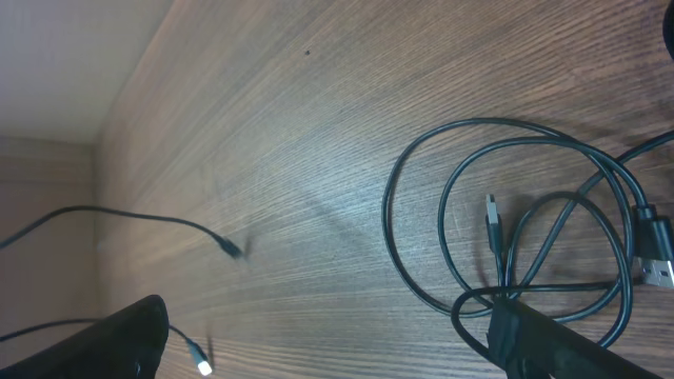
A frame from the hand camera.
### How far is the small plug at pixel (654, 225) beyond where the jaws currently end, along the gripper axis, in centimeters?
5 centimeters

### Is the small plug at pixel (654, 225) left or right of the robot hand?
right

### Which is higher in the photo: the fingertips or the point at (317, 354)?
the fingertips

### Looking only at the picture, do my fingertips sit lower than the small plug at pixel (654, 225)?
yes

